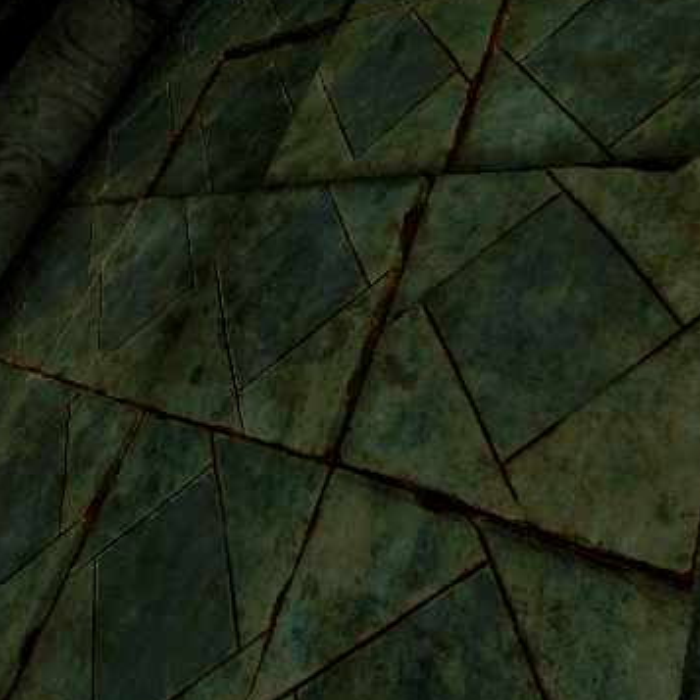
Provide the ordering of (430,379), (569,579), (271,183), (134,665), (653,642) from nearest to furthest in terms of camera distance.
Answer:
(653,642) < (569,579) < (430,379) < (134,665) < (271,183)

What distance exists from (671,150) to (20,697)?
2.09 meters

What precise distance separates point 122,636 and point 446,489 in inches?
37.3

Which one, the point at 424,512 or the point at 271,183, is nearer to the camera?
the point at 424,512

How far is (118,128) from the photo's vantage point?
130 inches

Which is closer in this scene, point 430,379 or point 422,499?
point 422,499

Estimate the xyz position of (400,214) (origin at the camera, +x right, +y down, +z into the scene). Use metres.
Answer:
(0.14, -0.36, 1.61)

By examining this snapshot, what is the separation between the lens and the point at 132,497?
1924 millimetres

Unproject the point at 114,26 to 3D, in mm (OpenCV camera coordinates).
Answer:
(-1223, -1711, 3304)

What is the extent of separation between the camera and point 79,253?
9.61ft

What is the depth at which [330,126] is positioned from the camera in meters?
2.04

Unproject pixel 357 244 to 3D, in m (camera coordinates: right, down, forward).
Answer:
(0.03, -0.29, 1.68)

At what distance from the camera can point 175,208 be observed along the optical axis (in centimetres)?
251

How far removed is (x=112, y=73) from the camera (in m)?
3.34

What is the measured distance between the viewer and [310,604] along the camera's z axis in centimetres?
138

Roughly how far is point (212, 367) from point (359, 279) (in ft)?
1.73

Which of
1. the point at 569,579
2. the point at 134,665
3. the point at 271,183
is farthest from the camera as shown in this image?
the point at 271,183

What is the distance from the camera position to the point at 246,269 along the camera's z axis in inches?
77.7

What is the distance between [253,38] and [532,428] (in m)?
2.33

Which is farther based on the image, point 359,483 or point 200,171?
point 200,171

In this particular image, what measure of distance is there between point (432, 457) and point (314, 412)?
348 millimetres

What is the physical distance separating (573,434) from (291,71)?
1976mm

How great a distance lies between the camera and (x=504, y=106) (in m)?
1.60
